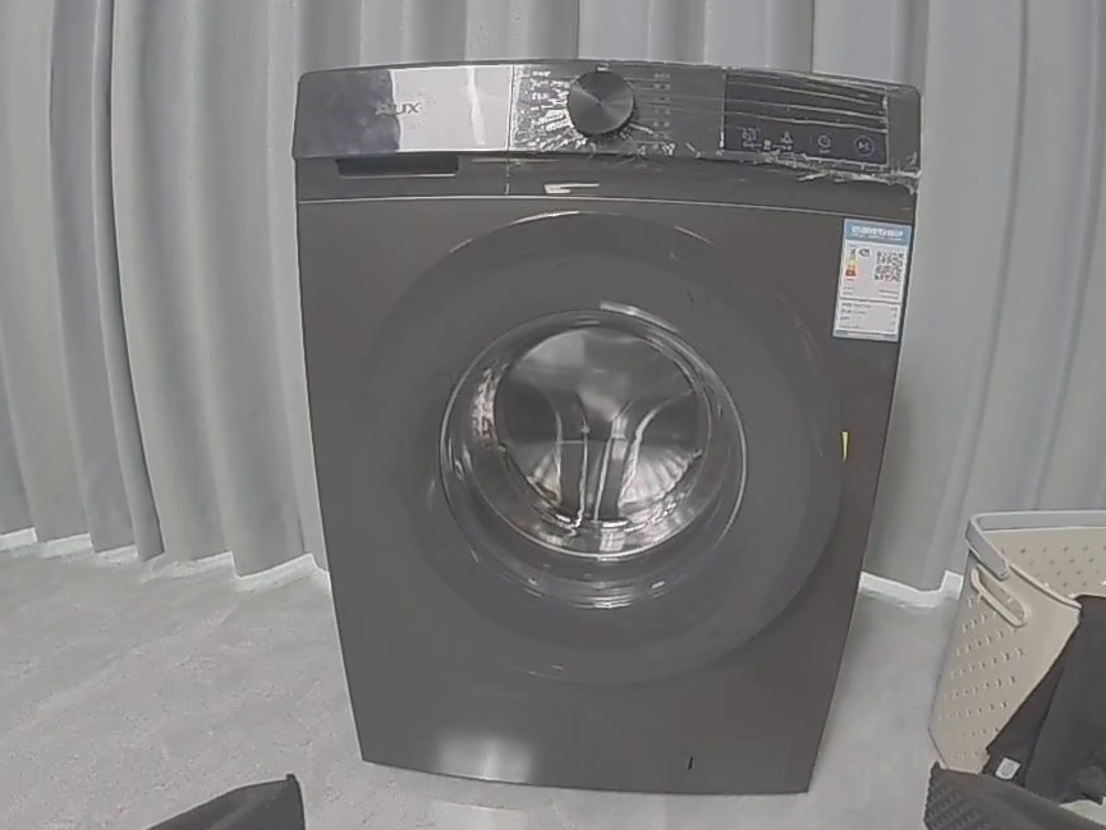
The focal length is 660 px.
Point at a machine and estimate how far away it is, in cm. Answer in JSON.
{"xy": [605, 306], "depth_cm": 58.4}
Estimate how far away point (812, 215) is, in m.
0.566
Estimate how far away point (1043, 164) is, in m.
1.044
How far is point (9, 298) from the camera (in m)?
1.113
